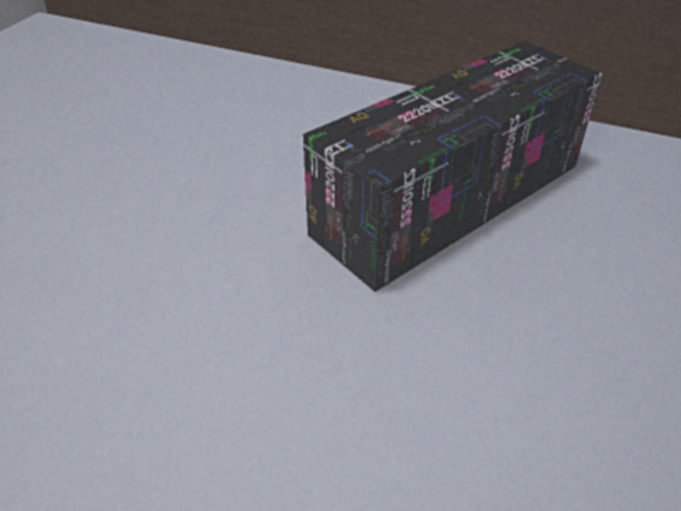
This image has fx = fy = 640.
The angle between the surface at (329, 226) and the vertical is 0°.
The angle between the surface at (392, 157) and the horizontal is 0°.
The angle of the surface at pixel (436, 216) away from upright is 0°.
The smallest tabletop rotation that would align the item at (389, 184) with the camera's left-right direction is 39°.
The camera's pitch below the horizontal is 43°.
